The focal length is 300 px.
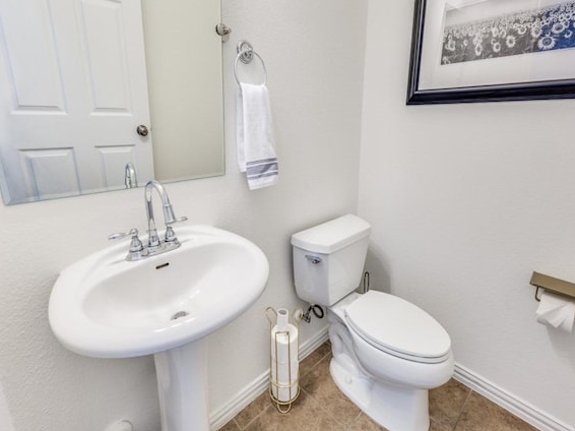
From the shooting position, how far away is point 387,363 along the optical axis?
3.64 feet

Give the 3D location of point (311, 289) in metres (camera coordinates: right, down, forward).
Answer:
(0.11, 0.34, 1.39)

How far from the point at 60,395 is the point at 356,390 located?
113cm

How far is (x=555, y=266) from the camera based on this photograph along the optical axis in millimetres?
1080

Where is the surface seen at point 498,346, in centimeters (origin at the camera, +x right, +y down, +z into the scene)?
(94, 58, 129)

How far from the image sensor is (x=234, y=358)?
4.22 feet

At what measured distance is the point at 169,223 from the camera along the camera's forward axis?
81cm

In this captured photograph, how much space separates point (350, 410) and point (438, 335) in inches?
21.5

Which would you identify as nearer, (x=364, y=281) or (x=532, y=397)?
(x=532, y=397)

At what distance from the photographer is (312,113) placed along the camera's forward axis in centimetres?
132

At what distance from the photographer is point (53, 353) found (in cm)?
83

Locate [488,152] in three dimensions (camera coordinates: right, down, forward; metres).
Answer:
(0.83, -0.26, 1.18)

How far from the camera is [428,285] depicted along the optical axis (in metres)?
1.49

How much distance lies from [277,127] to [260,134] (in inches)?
6.6

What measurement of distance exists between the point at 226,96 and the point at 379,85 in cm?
86

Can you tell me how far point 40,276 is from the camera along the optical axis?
78 centimetres

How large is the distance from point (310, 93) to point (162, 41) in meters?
0.63

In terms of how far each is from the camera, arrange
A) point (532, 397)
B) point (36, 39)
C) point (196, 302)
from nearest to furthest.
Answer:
point (36, 39) → point (196, 302) → point (532, 397)

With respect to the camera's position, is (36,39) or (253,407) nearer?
(36,39)

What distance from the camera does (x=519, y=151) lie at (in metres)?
1.10

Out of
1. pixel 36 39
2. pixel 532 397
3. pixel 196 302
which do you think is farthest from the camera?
pixel 532 397

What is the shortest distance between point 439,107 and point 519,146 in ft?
1.19

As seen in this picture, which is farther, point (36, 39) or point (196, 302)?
point (196, 302)
